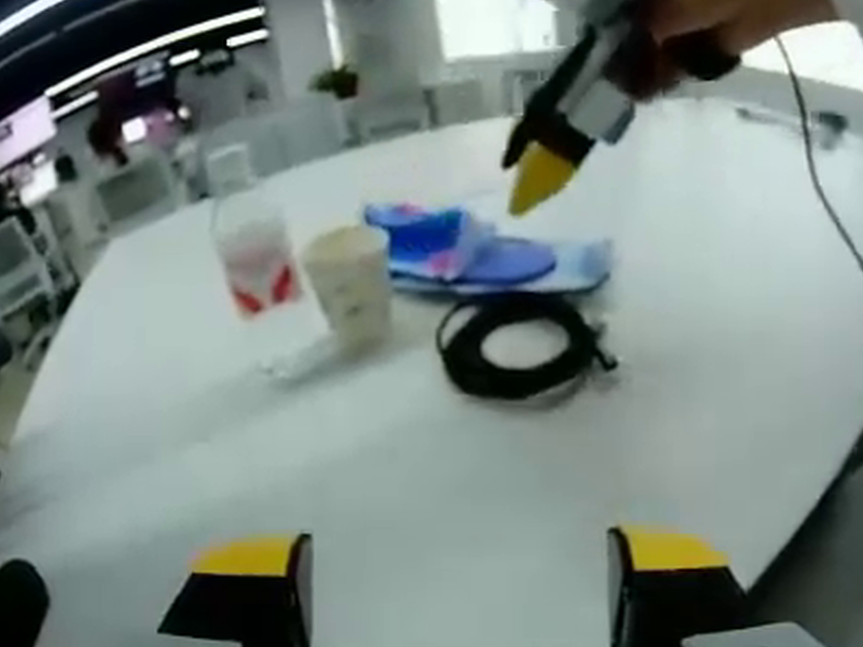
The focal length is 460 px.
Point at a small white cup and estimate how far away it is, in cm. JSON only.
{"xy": [345, 260], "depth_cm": 31.7}
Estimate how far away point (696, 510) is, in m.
0.203
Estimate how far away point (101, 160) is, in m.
1.740
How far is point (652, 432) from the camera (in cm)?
25.4
